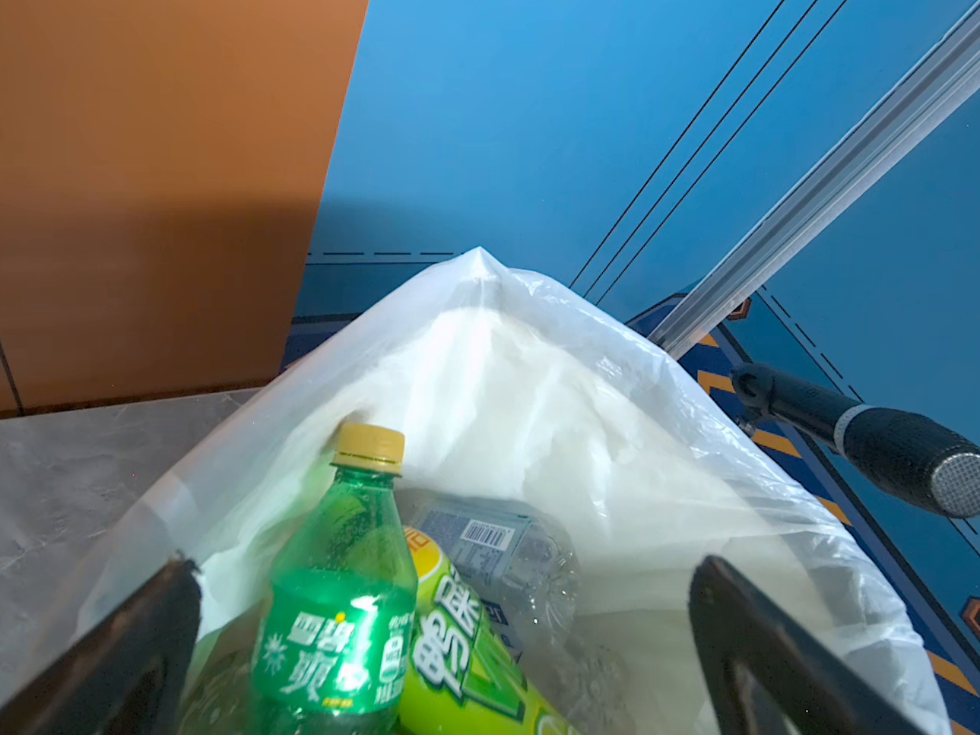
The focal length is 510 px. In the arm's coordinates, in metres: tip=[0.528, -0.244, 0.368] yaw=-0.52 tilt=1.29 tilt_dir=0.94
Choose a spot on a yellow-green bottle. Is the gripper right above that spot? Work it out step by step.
Yellow-green bottle: pixel (470, 672)
Spot straight below the gripper: (357, 670)
Offset right in the picture ≈ 0.054 m
Offset up in the picture ≈ 0.012 m
Picture right, in the arm's axes = (cos(yaw), sin(yaw)) = (cos(-0.52), sin(-0.52)) = (0.868, -0.497)
Picture up, in the arm's axes = (-sin(yaw), cos(yaw)) = (0.497, 0.868)
Move = offset right * picture right + offset up * picture up = 0.054 * (0.868, -0.497) + 0.012 * (0.497, 0.868) = (0.053, -0.016) m
Goal = tip + move = (0.528, -0.244) + (0.053, -0.016) = (0.581, -0.260) m
Length of the move = sqrt(0.053^2 + (-0.016)^2) = 0.055 m
Lined up (within 0.02 m)? 0.055 >= 0.02, so no
